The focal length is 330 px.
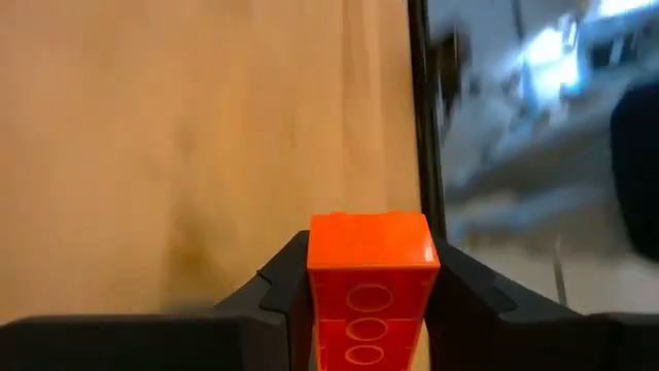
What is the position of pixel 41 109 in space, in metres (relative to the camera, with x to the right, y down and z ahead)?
(-0.199, -0.054, 0.225)

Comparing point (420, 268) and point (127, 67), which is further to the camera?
point (127, 67)

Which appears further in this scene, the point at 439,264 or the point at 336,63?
the point at 336,63

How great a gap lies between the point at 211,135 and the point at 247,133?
3.3 centimetres

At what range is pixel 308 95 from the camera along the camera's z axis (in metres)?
0.35

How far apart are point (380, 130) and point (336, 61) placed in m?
0.10

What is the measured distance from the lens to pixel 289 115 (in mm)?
333

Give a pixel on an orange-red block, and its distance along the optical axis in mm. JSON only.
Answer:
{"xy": [368, 270], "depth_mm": 78}

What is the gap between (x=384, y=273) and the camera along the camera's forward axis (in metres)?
0.08

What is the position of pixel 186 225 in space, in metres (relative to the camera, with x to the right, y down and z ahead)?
(-0.112, 0.028, 0.254)

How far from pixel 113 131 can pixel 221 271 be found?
5.20 inches

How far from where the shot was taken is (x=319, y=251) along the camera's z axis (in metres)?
0.08

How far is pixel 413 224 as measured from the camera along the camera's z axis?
0.283 ft

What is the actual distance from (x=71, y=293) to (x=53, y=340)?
223 millimetres

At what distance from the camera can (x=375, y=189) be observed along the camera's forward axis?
1.207 feet

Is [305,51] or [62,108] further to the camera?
[305,51]

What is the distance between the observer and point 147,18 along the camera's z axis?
0.28 meters

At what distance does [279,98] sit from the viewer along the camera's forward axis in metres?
0.33
